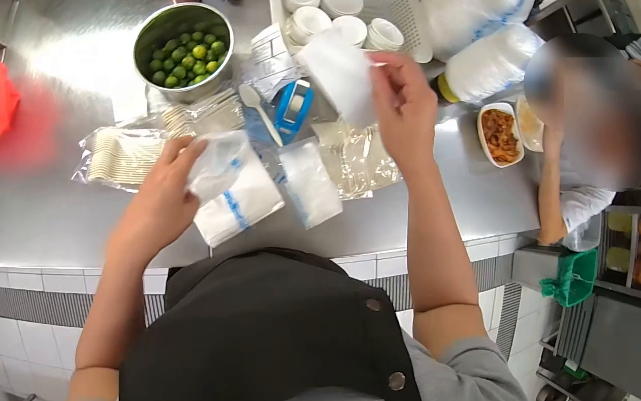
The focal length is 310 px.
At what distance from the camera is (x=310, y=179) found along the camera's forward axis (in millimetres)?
570

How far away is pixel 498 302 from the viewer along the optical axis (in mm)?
1851

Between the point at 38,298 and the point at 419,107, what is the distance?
191.1 centimetres

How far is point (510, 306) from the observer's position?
185.3cm

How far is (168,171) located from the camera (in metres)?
0.31

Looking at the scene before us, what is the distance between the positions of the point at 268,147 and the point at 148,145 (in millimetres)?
223

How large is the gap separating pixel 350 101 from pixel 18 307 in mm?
1993

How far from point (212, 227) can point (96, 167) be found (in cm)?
26.1

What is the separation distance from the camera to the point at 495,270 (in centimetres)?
182.9

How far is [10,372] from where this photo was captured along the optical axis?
39.73 inches

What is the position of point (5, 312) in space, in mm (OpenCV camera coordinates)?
(-1812, 681, 1037)

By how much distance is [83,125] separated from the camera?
0.47 m

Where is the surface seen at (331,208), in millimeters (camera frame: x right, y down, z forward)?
(20, 14, 577)

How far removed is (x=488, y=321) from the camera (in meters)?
1.83

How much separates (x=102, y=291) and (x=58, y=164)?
37.1 centimetres

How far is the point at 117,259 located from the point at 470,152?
0.75m

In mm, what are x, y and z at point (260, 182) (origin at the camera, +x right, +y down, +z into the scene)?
(-107, -32, 556)

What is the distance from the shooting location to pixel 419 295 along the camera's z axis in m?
0.42
